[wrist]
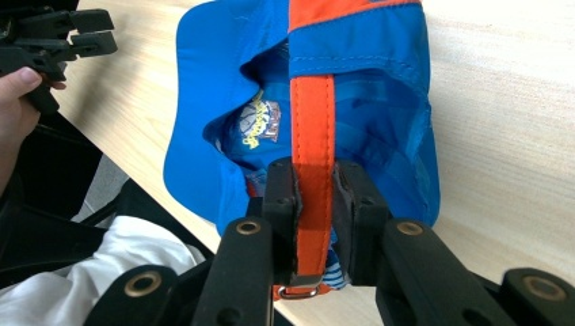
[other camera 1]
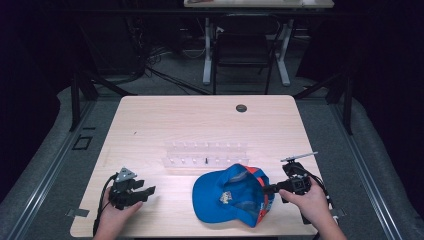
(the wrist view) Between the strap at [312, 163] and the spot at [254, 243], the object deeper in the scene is the strap at [312, 163].
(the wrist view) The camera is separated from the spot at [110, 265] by 369 millimeters.
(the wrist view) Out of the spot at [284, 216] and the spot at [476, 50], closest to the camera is the spot at [284, 216].
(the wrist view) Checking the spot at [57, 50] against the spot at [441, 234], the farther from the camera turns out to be the spot at [57, 50].
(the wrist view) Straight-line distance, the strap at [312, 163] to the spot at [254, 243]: 45 millimeters.
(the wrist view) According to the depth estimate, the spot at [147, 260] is 368 millimeters from the camera.
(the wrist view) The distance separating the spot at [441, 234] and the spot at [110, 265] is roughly 383 millimeters.
